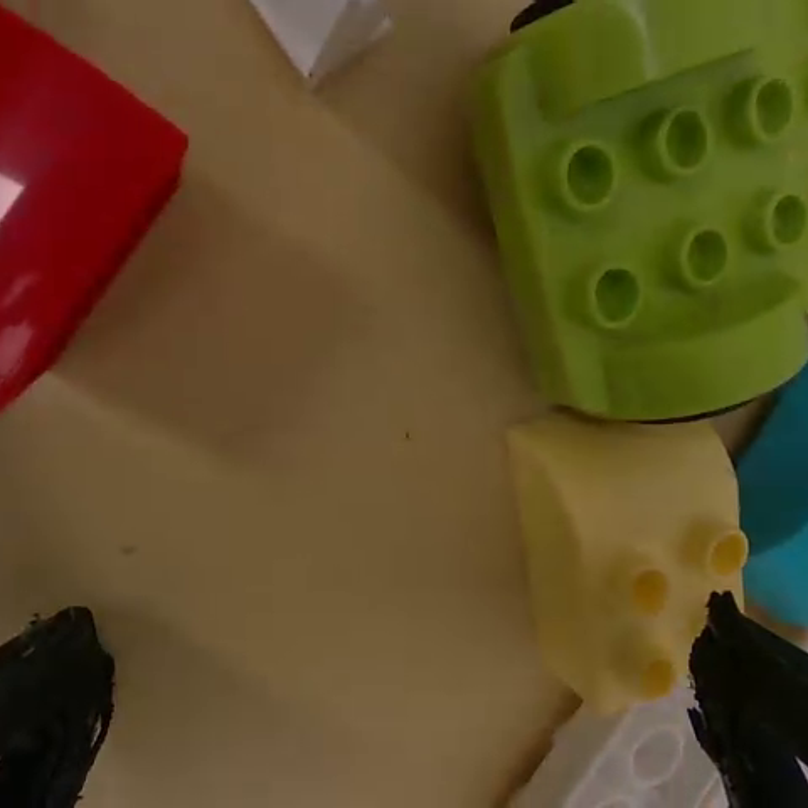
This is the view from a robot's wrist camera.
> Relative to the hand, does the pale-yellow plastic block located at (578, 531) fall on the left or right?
It's right for the pale-yellow plastic block located at (578, 531).
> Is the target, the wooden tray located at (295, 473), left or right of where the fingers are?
Left, I think.
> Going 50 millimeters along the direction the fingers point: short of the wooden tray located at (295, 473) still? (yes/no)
No.
